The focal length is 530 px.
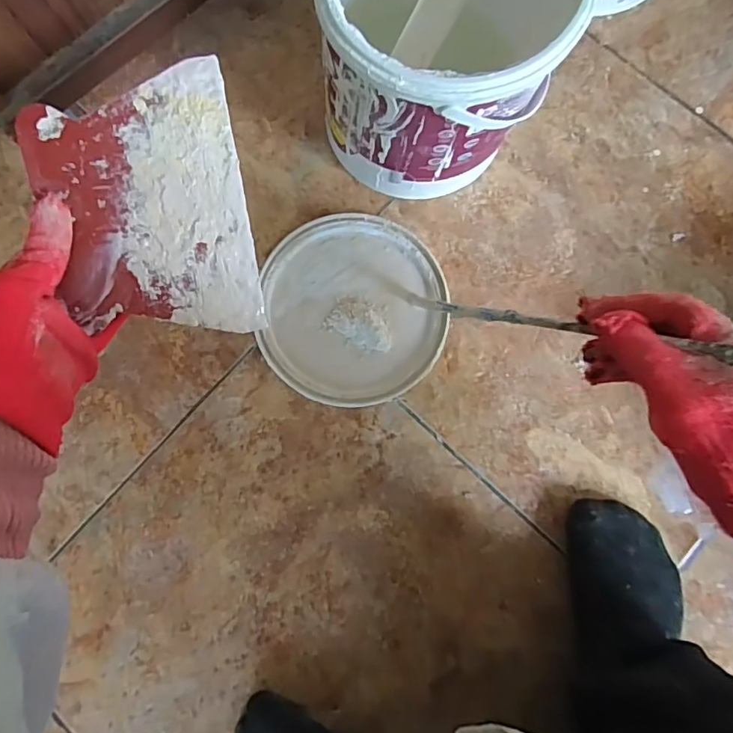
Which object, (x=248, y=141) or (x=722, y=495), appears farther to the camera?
(x=248, y=141)

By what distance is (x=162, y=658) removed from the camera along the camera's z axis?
1.578 ft

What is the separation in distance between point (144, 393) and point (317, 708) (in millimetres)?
311

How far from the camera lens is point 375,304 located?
50.2cm

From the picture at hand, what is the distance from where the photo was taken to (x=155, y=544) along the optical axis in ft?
1.59

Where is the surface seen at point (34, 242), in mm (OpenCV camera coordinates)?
(-192, -72, 283)

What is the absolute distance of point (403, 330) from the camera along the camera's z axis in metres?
0.50

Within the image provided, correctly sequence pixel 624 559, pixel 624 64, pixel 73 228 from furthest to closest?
pixel 624 64 > pixel 624 559 > pixel 73 228

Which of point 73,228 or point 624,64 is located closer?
point 73,228

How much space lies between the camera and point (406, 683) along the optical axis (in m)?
0.49

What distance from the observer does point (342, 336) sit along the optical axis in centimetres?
49.8

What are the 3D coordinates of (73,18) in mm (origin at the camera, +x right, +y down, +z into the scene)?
(-231, -275, 373)

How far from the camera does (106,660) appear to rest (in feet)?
1.57

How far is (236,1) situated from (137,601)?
0.60 meters

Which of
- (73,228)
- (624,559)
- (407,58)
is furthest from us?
(624,559)

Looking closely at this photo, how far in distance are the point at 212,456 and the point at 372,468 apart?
0.481 ft

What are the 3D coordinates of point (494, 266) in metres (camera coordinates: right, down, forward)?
(0.118, -0.097, 0.517)

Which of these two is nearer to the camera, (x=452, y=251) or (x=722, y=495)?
(x=722, y=495)

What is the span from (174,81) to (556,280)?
376mm

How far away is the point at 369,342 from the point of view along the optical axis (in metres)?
0.49

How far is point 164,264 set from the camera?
32.2 centimetres

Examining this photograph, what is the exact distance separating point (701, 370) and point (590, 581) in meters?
0.24

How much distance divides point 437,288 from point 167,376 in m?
0.27
